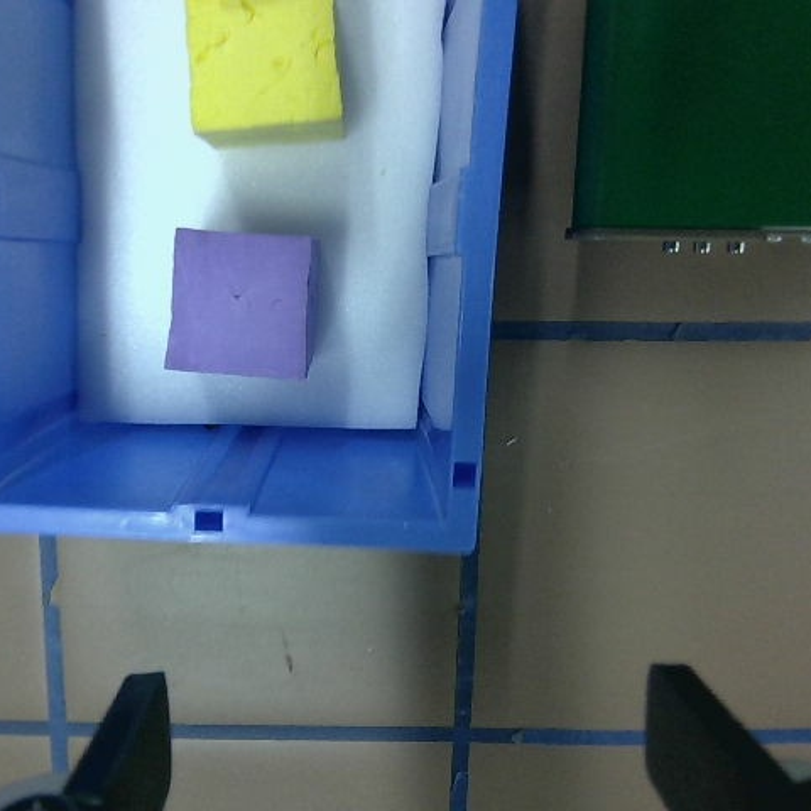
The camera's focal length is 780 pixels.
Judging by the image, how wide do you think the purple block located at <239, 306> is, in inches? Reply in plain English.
Around 2.2 inches across.
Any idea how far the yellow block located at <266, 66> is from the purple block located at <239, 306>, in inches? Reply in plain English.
~3.6 inches
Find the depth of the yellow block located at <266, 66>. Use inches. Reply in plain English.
About 11.6 inches from the camera.
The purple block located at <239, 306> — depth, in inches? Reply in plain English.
Depth: 12.2 inches.
